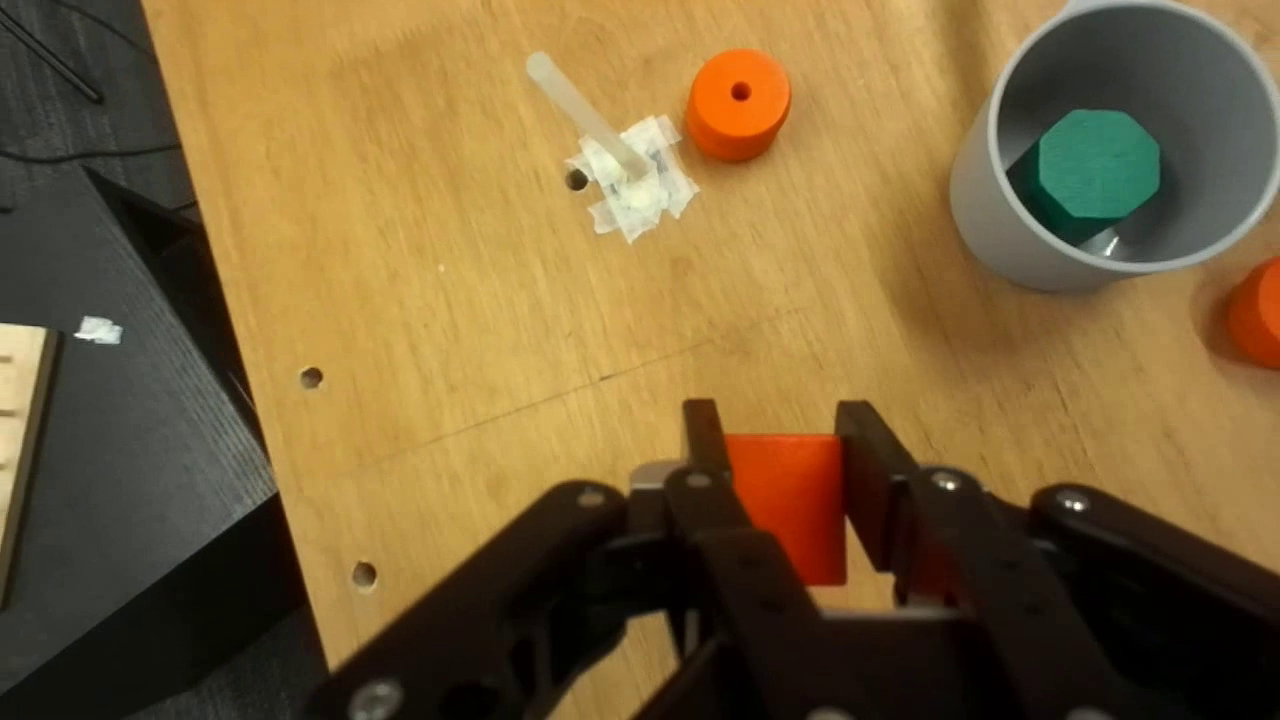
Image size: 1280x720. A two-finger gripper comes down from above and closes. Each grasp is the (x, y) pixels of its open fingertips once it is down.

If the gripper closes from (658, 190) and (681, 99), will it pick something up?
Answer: No

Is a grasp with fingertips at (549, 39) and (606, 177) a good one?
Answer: Yes

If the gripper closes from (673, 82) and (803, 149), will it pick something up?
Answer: Yes

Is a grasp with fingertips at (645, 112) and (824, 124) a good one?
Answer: No

